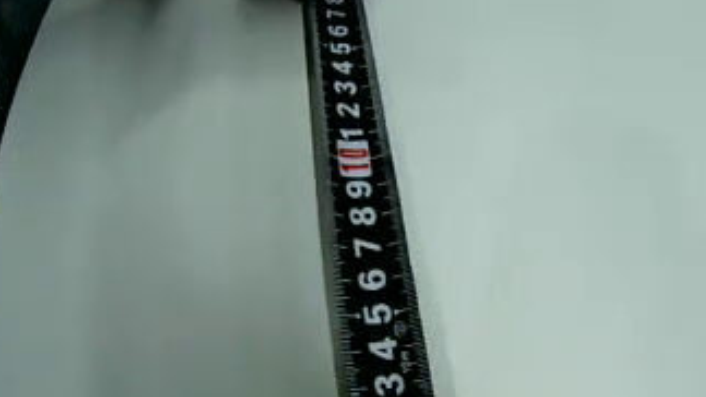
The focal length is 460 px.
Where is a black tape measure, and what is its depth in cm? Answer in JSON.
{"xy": [382, 347], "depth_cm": 11.8}
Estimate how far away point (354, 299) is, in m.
0.12
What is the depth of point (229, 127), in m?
0.16
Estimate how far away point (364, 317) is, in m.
0.12
